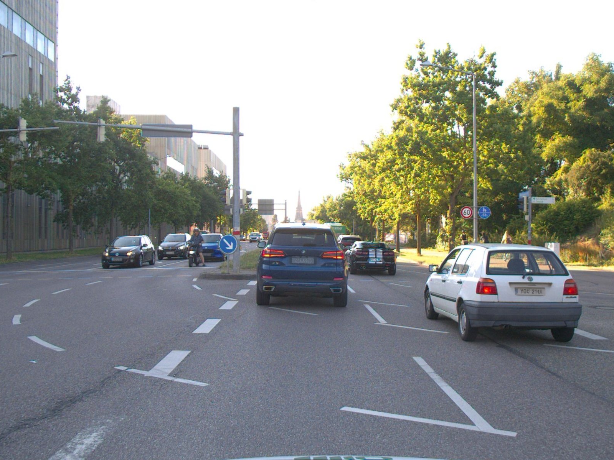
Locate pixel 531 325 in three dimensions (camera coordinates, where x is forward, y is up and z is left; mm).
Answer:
(8371, -1228, -3038)

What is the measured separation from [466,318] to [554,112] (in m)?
42.0

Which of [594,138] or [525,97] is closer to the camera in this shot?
[594,138]

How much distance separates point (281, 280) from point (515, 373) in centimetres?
595

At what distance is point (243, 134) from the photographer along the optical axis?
80.1 feet

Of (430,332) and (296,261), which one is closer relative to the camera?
(430,332)

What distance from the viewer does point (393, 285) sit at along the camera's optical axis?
67.4ft

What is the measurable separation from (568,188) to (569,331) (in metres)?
40.4

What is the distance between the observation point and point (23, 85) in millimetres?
53504

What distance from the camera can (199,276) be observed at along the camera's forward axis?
21.7m

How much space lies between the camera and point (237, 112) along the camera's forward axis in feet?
79.9

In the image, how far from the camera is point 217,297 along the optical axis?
15.0 meters

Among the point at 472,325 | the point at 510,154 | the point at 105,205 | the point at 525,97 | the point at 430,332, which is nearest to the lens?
the point at 472,325

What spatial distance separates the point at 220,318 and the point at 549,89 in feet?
148

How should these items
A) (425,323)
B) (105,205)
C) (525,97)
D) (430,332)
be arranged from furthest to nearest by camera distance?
(525,97) > (105,205) > (425,323) > (430,332)

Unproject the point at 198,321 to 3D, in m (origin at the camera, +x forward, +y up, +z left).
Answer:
(10.89, -1.53, 1.90)

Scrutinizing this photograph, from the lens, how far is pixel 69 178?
45.9 metres

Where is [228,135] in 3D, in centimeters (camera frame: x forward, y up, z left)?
(2448, 356, 308)

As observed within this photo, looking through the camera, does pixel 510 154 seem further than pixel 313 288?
Yes

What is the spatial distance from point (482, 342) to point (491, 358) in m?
0.95

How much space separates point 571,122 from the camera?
4814 centimetres

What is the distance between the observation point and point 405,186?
3991cm

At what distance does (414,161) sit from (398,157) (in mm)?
1125
